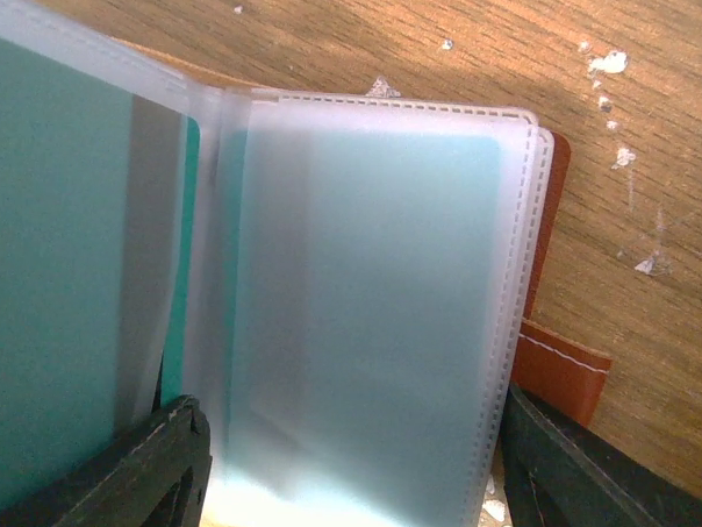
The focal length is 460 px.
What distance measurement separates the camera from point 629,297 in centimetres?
8.9

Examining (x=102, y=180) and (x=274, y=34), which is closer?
(x=102, y=180)

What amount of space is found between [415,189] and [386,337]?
0.100 feet

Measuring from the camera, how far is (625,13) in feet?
0.280

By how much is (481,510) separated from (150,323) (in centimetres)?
8.2

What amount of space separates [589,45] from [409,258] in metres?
0.054

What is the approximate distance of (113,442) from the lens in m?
0.078

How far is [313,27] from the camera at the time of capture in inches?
4.03

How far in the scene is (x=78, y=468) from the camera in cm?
6.5

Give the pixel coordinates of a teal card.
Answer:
[59, 271]

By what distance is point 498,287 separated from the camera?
0.283 feet

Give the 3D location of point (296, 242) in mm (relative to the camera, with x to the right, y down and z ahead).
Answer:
(-11, -4, 96)

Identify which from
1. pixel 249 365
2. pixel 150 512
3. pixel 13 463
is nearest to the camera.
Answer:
pixel 13 463

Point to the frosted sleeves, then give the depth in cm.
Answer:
[373,330], 9.4 cm

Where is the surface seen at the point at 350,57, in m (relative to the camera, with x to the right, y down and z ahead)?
(0.000, -0.046, 0.101)

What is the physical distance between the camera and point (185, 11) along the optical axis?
11.1cm

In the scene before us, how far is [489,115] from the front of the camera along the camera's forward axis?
0.278 ft

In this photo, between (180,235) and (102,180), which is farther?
(180,235)

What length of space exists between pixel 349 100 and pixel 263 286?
45mm
